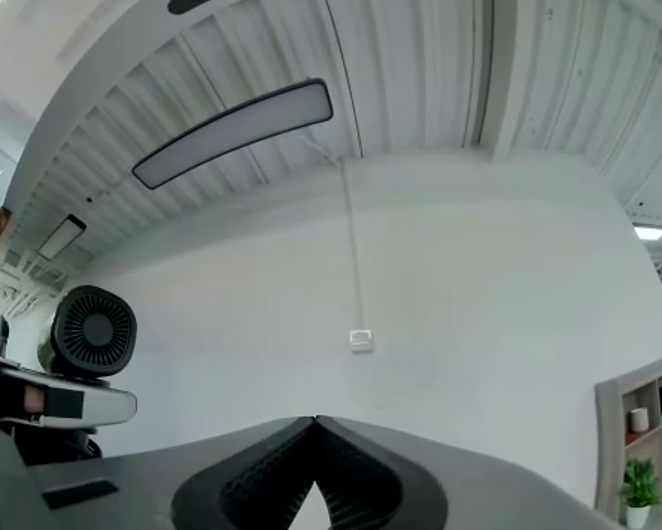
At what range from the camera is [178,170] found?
43.94 inches

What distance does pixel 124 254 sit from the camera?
1.84 m

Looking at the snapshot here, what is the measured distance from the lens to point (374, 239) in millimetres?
1146

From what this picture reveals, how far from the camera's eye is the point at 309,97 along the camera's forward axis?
0.89 meters

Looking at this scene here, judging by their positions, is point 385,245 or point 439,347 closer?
point 439,347

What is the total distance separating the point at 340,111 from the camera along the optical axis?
1259 mm

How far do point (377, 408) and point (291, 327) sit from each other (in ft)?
1.67

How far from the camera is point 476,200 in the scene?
45.16 inches

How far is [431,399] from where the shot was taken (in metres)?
0.70

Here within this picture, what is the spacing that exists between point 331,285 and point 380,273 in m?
0.23

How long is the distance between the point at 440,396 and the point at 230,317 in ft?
3.43

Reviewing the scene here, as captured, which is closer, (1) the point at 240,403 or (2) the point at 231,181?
(1) the point at 240,403

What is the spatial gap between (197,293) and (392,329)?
1146 millimetres

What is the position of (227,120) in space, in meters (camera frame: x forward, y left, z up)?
(0.934, 0.465, 0.692)

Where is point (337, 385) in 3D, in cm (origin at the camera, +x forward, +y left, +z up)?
(80.4, -3.1, -47.2)

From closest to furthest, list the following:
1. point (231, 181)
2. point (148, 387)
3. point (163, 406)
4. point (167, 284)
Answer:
point (163, 406) < point (148, 387) < point (167, 284) < point (231, 181)

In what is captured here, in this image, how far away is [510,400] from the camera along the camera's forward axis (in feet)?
2.04

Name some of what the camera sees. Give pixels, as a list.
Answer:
- plant (640,487)
